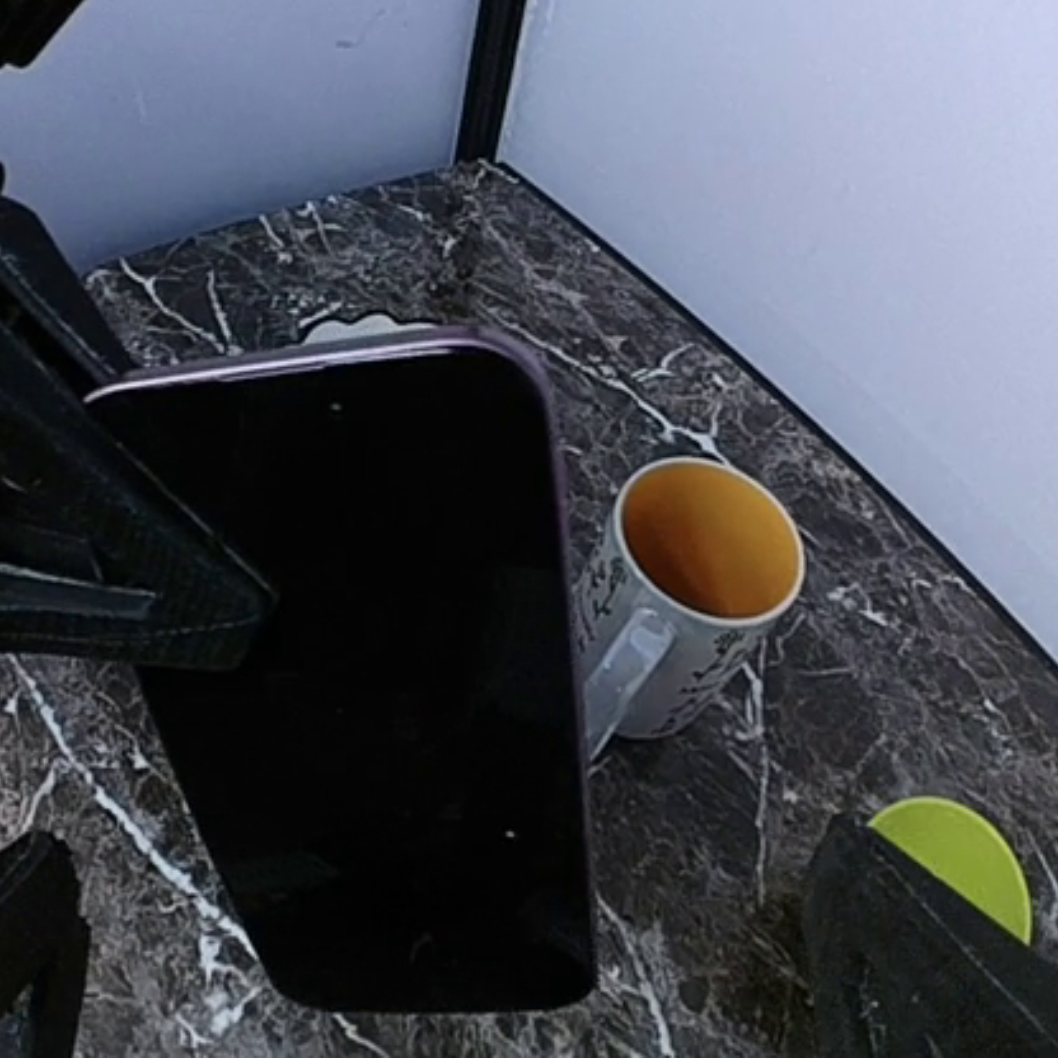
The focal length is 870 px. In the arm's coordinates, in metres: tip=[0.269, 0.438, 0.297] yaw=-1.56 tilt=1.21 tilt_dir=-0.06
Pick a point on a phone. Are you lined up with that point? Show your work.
Phone: pixel (385, 776)
Going straight down, the gripper lands at: (379, 989)
Gap right in the picture ≈ -0.005 m
Gap up in the picture ≈ 0.027 m
Picture right, in the arm's axes = (cos(yaw), sin(yaw)) = (cos(-1.56), sin(-1.56)) = (0.011, -1.000)
Picture up, in the arm's axes = (-sin(yaw), cos(yaw)) = (1.000, 0.011)
Move = gap right × picture right + gap up × picture up = -0.005 × (0.011, -1.000) + 0.027 × (1.000, 0.011) = (0.027, 0.005) m
Target = tip + move = (0.269, 0.438) + (0.027, 0.005) = (0.296, 0.443) m
Distance to move = √(0.027² + 0.005²) = 0.027 m
Lined up (within 0.02 m)? 0.027 ≥ 0.02, so no
